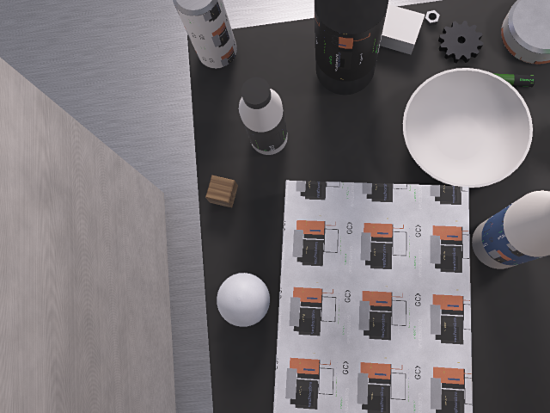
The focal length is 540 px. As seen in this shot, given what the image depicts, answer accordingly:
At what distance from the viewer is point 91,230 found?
101.2cm

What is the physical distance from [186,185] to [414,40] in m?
0.985

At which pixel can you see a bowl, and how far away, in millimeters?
[467,127], 670 millimeters

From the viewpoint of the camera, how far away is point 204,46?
659 mm

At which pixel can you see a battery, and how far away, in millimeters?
[518,79], 667 millimeters

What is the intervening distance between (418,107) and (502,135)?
0.106m

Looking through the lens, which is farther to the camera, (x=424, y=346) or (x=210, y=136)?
(x=210, y=136)

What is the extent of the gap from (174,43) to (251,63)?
101.9cm

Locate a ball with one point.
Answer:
[243, 299]

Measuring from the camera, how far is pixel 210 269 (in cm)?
66.4

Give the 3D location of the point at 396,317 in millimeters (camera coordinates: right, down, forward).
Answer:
(130, 119, 579)

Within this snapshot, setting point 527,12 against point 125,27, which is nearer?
point 527,12

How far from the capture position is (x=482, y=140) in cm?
66.5

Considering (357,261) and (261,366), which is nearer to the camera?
(357,261)

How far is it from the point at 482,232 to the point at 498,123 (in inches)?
5.86

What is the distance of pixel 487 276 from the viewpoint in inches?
24.99

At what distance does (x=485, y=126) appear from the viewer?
2.193 feet

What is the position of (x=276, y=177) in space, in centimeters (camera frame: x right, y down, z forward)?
(0.2, -3.6, 68.2)

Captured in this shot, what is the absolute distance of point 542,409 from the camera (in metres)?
0.600

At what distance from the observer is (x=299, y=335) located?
0.584 metres

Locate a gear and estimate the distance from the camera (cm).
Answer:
(462, 35), 69.0 cm
